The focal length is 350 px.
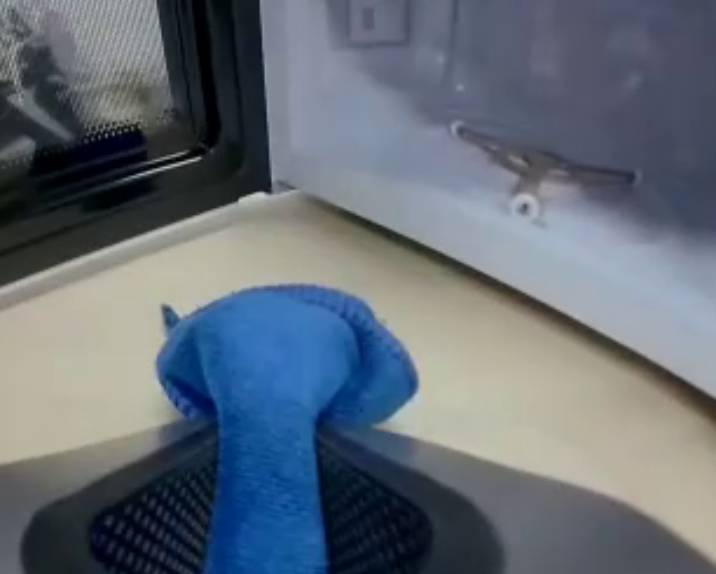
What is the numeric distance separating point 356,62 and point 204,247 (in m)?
0.208

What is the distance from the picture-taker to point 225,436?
91mm

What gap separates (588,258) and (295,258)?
0.163 m

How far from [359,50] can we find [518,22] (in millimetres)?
177

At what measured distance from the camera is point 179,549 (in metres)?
0.068

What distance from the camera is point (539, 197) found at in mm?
231

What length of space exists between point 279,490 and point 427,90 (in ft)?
1.248

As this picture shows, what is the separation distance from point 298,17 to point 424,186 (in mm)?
136

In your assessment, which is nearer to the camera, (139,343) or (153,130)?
(139,343)

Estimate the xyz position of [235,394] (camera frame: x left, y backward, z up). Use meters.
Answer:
(0.033, -0.095, -0.031)

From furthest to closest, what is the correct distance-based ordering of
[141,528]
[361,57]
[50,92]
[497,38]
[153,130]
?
[497,38] > [361,57] > [153,130] > [50,92] > [141,528]

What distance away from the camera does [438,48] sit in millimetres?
346

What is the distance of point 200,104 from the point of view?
0.629ft

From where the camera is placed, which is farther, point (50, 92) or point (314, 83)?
point (314, 83)

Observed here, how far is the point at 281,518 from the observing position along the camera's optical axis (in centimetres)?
8.4

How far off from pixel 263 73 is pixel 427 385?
0.685 feet

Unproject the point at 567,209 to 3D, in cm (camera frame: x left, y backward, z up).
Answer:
(-14.0, -22.5, 4.7)

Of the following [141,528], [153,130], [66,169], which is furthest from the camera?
[153,130]

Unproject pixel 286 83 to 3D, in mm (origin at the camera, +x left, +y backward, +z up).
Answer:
(43, -210, 136)

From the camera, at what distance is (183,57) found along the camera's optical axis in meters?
0.170

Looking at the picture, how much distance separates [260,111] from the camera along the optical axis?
0.216 m

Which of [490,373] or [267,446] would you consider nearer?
[267,446]

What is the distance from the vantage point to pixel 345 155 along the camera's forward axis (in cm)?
25.3
